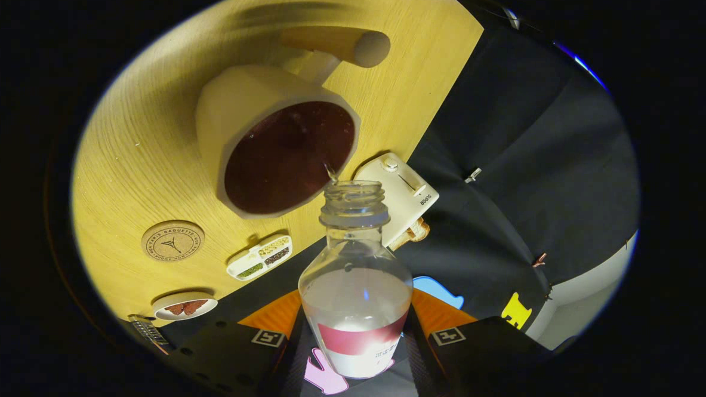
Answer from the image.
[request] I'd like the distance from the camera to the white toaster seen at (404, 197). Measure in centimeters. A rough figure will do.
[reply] Approx. 36 cm.
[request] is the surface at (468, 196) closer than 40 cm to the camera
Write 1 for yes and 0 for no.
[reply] 0
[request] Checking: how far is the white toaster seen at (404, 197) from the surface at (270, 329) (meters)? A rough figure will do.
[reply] Approx. 0.33 m.
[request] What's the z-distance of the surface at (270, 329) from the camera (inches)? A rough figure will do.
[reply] Approx. 3 in.
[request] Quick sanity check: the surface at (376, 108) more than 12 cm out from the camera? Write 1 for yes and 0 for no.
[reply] 1
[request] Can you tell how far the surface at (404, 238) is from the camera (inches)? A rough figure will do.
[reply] Approx. 16 in.
